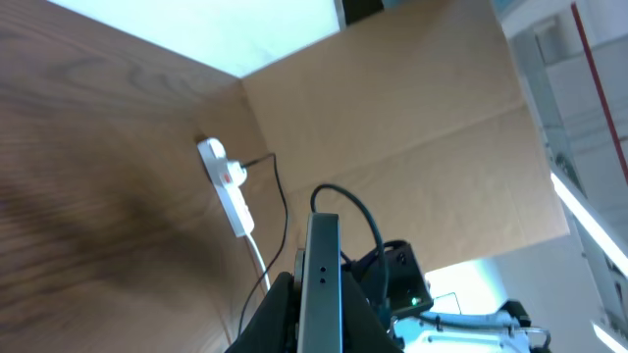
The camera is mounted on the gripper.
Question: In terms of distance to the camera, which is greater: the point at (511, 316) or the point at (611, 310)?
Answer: The point at (611, 310)

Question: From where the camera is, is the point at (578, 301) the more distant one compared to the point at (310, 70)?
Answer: Yep

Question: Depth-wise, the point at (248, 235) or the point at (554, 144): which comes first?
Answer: The point at (248, 235)

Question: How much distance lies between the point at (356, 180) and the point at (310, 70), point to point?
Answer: Roughly 38.6 cm

